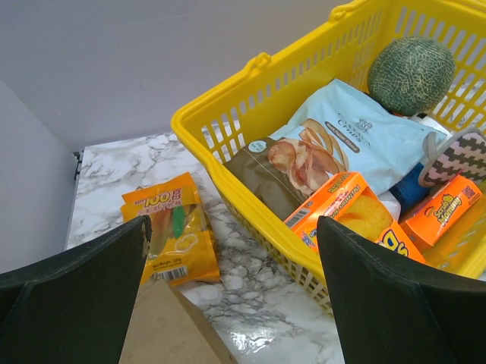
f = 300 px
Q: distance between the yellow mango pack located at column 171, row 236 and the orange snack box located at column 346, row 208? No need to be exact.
~26 cm
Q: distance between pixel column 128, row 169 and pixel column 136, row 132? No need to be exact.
~9 cm
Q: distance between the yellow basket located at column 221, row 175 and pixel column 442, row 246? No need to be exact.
~25 cm
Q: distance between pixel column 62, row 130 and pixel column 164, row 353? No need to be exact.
~53 cm
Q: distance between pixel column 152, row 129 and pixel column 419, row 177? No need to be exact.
~52 cm
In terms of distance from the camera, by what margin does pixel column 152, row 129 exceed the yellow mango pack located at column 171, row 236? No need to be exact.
~20 cm
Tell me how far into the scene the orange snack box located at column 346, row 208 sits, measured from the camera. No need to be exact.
~30 cm
